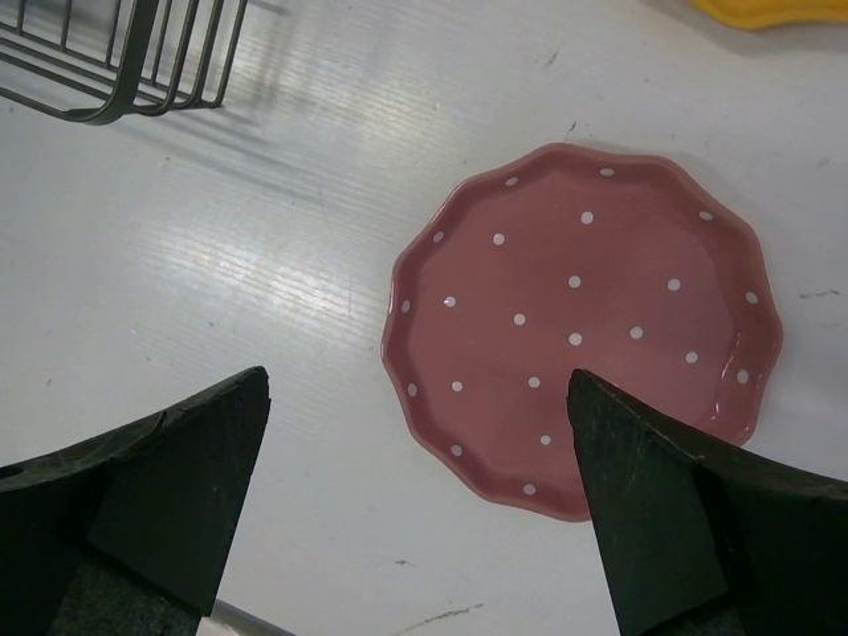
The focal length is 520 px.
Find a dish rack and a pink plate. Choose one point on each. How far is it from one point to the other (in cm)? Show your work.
Dish rack: at (84, 60), depth ~ 30.0 cm
Pink plate: at (573, 257), depth ~ 27.2 cm
Difference across the image ~ 30.0 cm
Depth difference = 30.0 - 27.2 = 2.8 cm
Straight-line distance = sqrt(difference across the image**2 + depth difference**2) = sqrt(30.0**2 + 2.8**2) = 30.1 cm
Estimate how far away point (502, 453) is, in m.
0.30
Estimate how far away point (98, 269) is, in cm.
33.5
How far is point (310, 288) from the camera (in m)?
0.31
